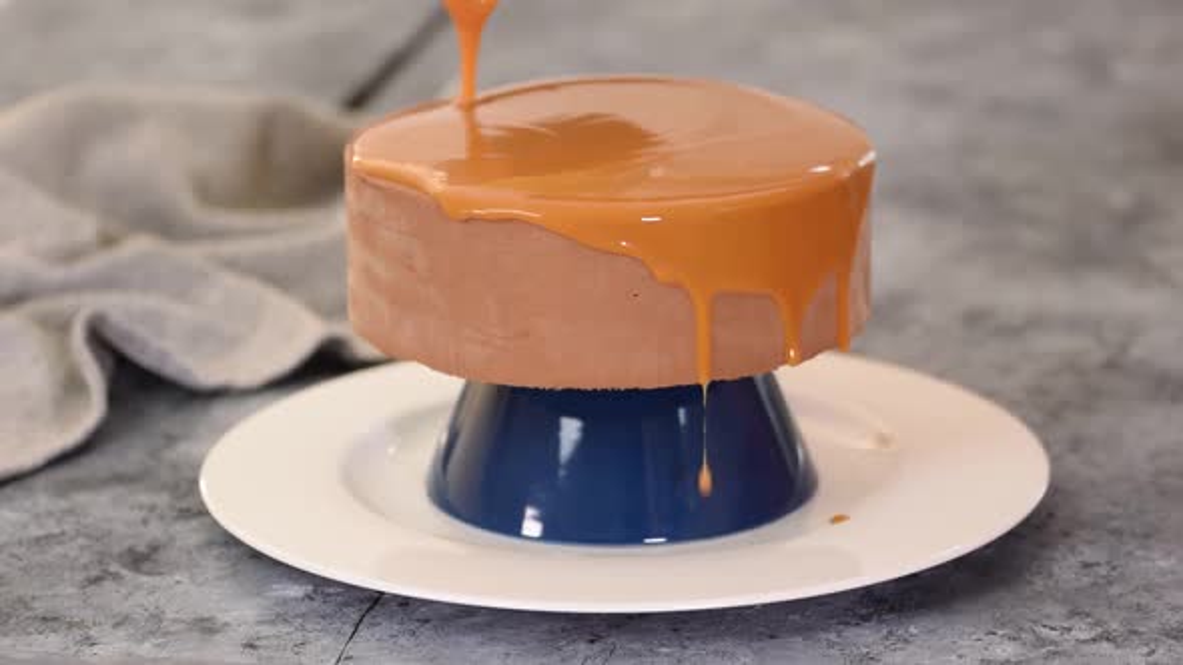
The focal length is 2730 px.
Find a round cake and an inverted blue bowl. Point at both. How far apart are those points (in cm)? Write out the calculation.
Round cake: pixel (610, 233), depth ≈ 87.7 cm
Inverted blue bowl: pixel (622, 463), depth ≈ 94.3 cm
Gap in the image plane ≈ 7.7 cm
Depth gap = 94.3 − 87.7 = 6.6 cm
Distance = √(gap in the image plane² + depth gap²) = √(7.7² + 6.6²) = 10.1 cm
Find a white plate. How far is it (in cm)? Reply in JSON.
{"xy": [400, 541], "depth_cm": 91.3}
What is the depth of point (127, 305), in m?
1.160
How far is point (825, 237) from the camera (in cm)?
91.2
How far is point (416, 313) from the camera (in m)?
0.919
